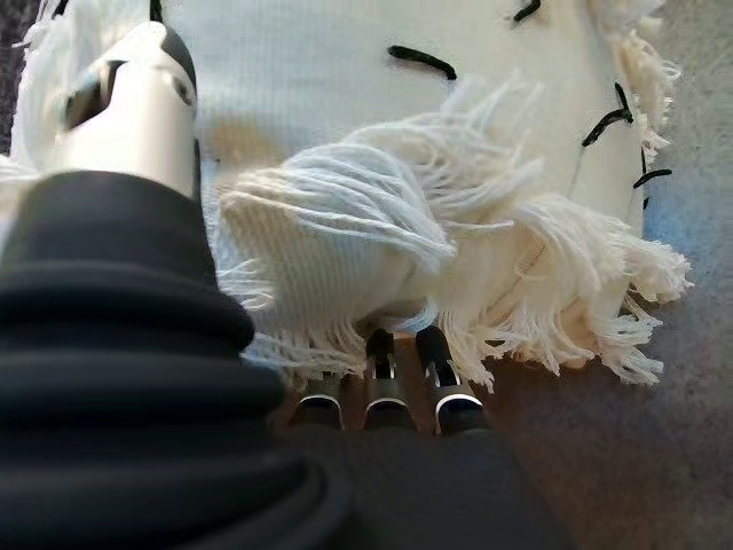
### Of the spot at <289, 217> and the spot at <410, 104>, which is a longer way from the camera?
spot at <410, 104>

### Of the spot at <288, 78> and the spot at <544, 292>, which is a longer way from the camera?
spot at <544, 292>

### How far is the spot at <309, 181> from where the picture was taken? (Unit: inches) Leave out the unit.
3.2

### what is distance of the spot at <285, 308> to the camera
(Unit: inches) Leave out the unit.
3.7

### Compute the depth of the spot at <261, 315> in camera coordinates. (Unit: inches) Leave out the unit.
3.6

